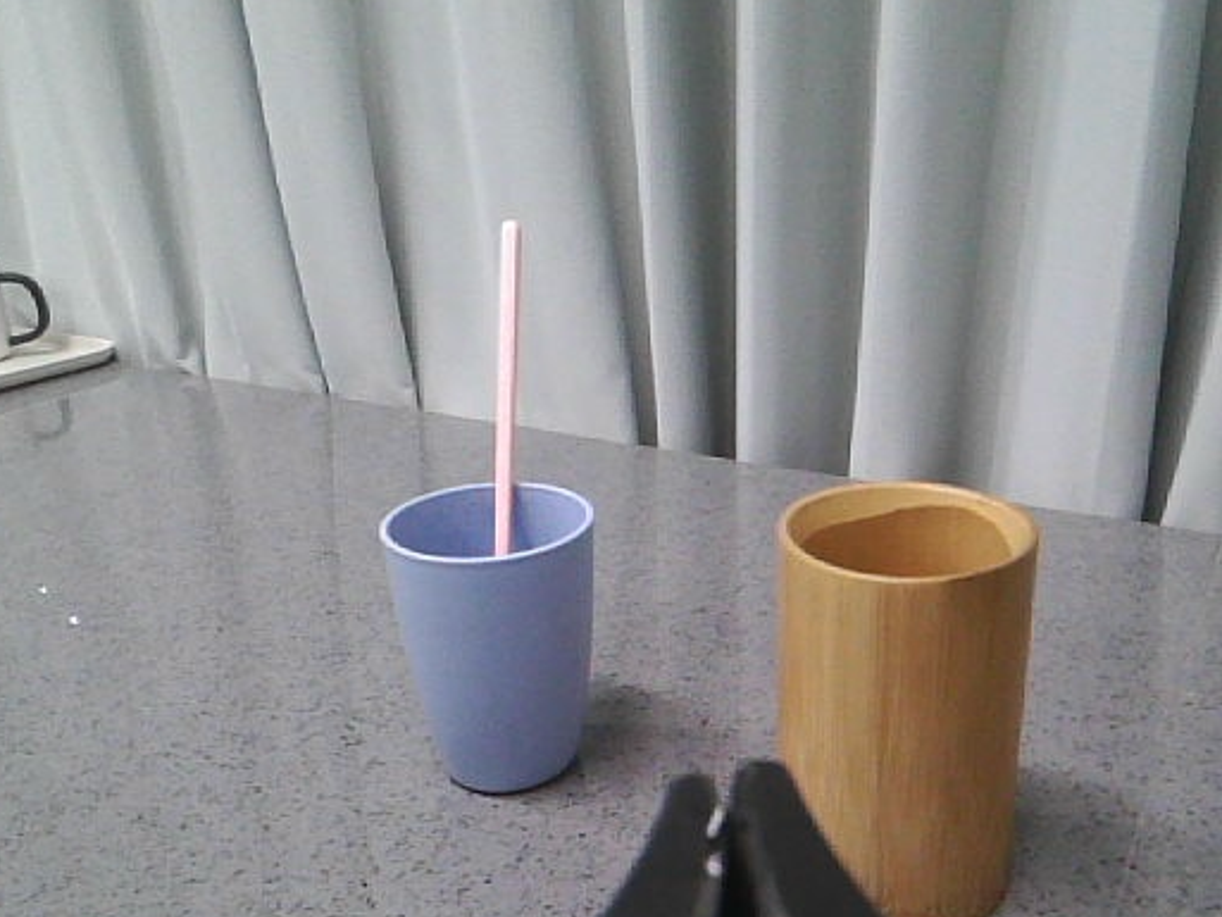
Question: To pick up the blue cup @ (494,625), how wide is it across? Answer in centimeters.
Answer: Roughly 6.7 cm

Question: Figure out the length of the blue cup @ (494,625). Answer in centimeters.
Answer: Roughly 12.0 cm

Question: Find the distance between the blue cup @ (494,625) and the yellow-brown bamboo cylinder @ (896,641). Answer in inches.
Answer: Roughly 6.0 in

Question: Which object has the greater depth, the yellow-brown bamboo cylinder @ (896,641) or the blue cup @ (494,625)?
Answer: The blue cup

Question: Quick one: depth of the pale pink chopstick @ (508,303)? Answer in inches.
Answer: Roughly 18.4 in

